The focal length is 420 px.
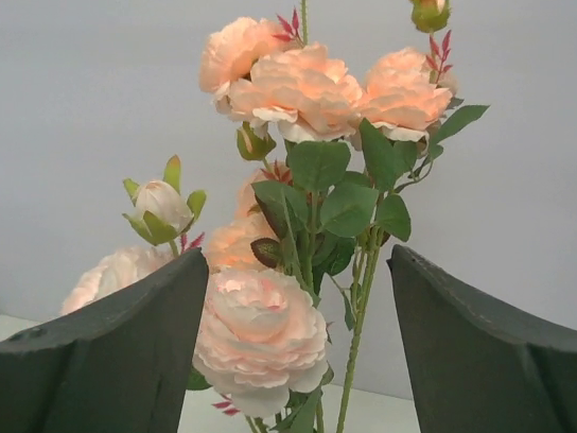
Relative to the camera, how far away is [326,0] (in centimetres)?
50.2

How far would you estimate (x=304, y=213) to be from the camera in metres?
0.252

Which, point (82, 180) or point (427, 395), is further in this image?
point (82, 180)

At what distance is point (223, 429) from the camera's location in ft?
2.020

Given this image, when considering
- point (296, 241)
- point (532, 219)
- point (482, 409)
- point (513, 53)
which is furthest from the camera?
point (532, 219)

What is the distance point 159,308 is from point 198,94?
20.95 inches

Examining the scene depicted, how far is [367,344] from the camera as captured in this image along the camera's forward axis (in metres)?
0.655

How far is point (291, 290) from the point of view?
0.220 m

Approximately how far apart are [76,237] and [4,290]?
25.8cm

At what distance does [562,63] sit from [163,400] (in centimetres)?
53.6

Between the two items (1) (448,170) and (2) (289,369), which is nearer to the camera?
(2) (289,369)

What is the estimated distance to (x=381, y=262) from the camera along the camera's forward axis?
1.962 ft

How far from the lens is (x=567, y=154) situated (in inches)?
19.00

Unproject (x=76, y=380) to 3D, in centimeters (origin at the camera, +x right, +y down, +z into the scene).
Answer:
(-3.3, 2.6, 6.7)

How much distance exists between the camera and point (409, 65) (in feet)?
0.952

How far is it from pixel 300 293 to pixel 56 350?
168mm

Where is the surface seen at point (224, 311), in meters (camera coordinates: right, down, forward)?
(-0.031, 0.046, 0.203)

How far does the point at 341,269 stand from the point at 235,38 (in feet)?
0.548

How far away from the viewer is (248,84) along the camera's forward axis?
253 millimetres

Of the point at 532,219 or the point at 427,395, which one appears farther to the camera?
the point at 532,219

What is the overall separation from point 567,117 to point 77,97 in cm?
68.2

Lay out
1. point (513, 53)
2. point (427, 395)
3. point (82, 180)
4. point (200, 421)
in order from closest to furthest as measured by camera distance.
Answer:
point (427, 395)
point (513, 53)
point (200, 421)
point (82, 180)

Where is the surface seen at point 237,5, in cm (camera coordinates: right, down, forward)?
(-6.7, -27.4, 53.3)
